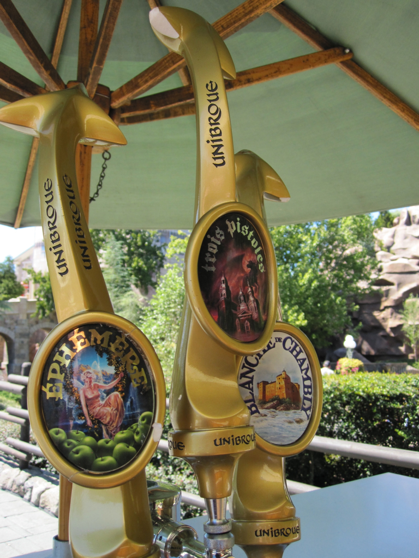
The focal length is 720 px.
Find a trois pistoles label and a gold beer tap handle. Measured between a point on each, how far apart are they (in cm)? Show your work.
Trois pistoles label: at (234, 276), depth ≈ 46.8 cm
Gold beer tap handle: at (207, 101), depth ≈ 49.2 cm
Offset in the image plane ≈ 12.2 cm
Depth offset = 49.2 − 46.8 = 2.4 cm
Distance = √(offset in the image plane² + depth offset²) = √(12.2² + 2.4²) = 12.4 cm
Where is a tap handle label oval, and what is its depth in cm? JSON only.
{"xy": [97, 398], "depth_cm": 43.9}
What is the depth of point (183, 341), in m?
0.478
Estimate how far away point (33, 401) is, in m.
0.431
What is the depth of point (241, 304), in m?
0.468
